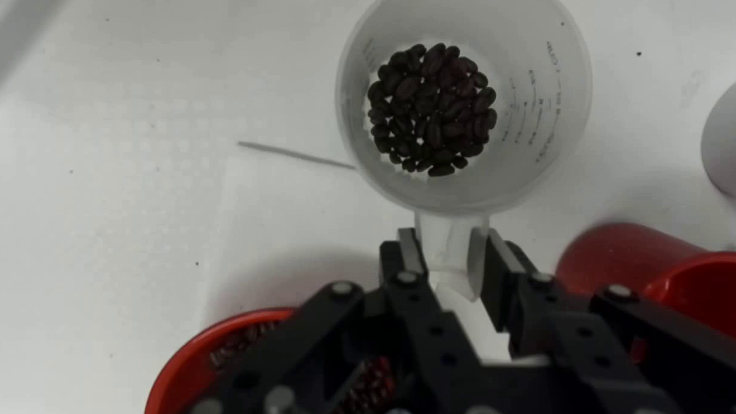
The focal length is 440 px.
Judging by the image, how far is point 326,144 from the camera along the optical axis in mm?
267

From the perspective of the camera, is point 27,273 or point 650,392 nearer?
point 650,392

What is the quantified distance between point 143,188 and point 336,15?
156mm

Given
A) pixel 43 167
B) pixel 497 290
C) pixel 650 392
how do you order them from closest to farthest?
pixel 650 392 < pixel 497 290 < pixel 43 167

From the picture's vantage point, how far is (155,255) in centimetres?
27.9

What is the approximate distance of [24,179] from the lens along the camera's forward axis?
10.46 inches

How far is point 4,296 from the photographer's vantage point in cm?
28.1

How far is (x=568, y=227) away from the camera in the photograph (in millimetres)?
282

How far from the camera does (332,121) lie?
0.866ft

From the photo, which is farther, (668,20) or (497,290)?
(668,20)

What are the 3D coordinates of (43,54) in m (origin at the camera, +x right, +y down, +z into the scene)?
(-0.186, -0.087, 0.252)

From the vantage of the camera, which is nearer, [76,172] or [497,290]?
[497,290]

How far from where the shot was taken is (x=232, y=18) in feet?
0.826

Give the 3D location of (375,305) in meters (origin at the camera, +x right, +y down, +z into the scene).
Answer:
(0.002, 0.028, 0.124)

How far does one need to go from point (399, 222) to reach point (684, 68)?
191mm

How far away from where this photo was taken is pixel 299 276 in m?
0.283

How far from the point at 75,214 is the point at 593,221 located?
32.4 centimetres

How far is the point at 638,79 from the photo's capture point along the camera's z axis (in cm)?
26.5

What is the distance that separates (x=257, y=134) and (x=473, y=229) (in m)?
0.156

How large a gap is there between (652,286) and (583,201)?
83 millimetres

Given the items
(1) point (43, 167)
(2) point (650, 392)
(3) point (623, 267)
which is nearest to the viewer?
(2) point (650, 392)

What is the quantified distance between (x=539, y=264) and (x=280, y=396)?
0.779 ft

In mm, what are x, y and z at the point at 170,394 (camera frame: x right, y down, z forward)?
(-109, 104, 243)
